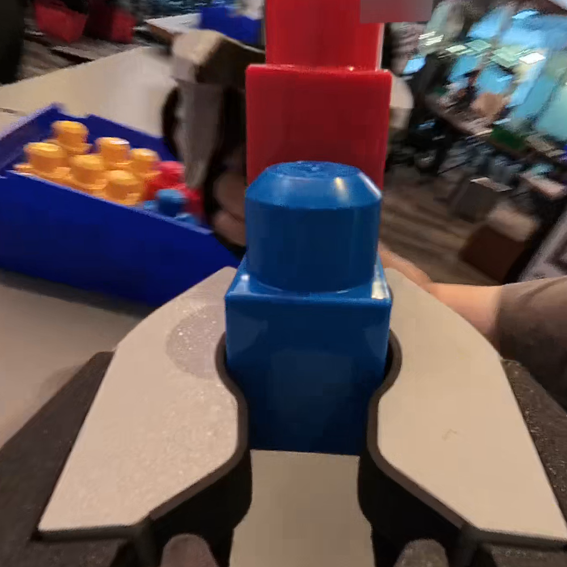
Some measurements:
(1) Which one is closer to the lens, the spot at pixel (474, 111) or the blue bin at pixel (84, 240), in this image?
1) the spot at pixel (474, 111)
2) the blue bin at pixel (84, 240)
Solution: 2)
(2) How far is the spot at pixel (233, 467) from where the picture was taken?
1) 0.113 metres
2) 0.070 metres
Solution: 2)
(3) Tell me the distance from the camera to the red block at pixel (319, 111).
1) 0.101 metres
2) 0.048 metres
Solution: 1)
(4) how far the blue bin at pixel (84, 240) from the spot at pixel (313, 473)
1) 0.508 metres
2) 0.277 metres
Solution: 2)
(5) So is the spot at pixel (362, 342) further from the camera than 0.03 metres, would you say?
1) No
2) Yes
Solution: 2)
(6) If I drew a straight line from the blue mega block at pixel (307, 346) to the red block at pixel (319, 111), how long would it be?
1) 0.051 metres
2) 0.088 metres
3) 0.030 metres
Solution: 1)
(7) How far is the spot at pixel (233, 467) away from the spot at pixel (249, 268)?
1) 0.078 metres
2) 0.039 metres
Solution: 2)
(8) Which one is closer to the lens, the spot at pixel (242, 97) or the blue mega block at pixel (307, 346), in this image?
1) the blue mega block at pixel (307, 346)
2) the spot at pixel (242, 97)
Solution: 1)
